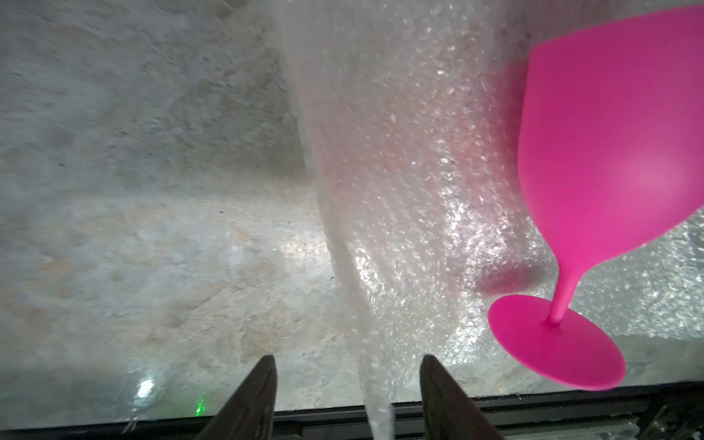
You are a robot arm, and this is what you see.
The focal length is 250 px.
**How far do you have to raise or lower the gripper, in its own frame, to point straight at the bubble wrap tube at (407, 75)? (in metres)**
0.095 up

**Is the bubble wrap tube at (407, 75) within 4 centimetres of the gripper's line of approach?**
No.

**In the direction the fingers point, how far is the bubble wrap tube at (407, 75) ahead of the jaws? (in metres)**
0.097

